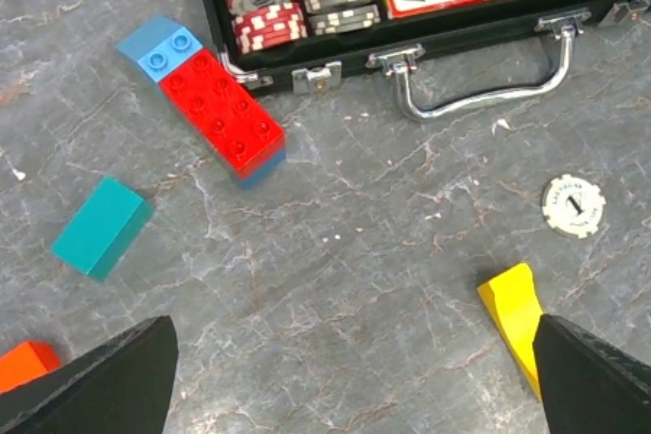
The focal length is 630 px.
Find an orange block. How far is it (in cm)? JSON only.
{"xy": [31, 359], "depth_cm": 31.4}
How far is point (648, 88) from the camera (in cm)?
39.9
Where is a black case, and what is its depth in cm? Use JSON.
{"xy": [304, 65], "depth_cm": 34.7}
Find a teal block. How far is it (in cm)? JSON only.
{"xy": [94, 239], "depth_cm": 32.9}
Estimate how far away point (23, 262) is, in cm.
34.7
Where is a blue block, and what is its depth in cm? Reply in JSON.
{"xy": [159, 47], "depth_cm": 32.6}
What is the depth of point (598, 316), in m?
0.368
